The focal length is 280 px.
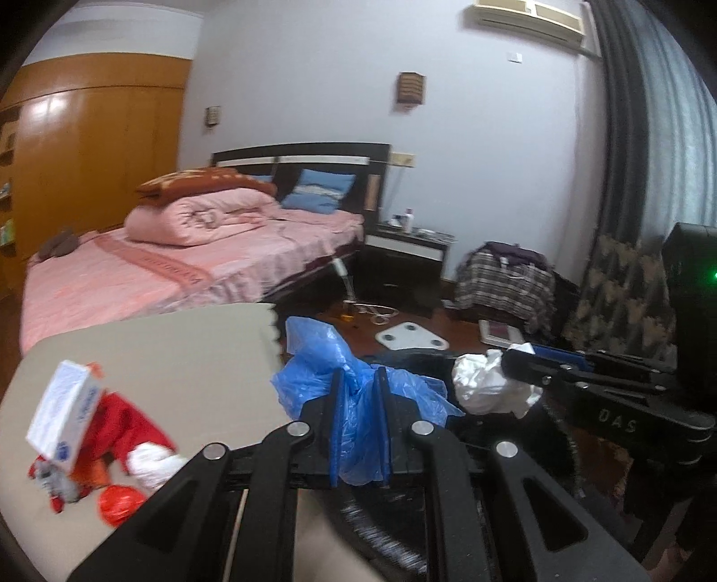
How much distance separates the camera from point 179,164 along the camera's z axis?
2.572 metres

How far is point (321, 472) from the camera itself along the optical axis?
0.206ft

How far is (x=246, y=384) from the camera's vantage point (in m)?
0.340

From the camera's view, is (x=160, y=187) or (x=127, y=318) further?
(x=160, y=187)

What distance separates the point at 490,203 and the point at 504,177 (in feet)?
0.686

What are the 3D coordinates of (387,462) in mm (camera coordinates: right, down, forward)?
(8, 43, 67)

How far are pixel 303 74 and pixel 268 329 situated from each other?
229.9cm

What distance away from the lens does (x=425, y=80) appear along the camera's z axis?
4.498ft

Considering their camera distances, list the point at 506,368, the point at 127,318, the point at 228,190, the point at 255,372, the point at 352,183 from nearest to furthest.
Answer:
the point at 506,368 → the point at 255,372 → the point at 127,318 → the point at 228,190 → the point at 352,183

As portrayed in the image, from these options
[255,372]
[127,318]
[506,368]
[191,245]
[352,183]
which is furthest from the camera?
[352,183]

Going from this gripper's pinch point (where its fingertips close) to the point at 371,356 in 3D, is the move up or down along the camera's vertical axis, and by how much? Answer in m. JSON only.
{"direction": "down", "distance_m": 0.035}

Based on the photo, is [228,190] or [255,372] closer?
[255,372]

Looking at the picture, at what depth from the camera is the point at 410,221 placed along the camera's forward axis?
150.6 centimetres

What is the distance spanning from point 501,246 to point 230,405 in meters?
1.595

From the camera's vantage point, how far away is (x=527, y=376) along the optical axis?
0.133m

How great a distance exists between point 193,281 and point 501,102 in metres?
1.990

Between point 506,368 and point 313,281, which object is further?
point 313,281

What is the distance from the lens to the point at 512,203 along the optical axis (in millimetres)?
1482

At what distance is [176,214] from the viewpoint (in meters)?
0.928

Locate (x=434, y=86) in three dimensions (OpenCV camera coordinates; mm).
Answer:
(512, -1488, 1370)

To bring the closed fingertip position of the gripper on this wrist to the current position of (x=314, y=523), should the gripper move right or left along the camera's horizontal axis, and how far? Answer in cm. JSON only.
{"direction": "left", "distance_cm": 3.9}

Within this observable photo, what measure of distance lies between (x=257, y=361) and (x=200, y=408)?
12.3 centimetres

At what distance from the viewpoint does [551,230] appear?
4.677ft

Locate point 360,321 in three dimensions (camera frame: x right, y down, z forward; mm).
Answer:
(11, 88, 1515)

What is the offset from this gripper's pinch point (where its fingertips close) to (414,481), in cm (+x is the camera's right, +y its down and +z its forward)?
(1.6, 1.4, -6.7)

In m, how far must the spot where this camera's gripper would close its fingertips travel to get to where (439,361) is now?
0.296

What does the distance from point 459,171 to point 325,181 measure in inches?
35.86
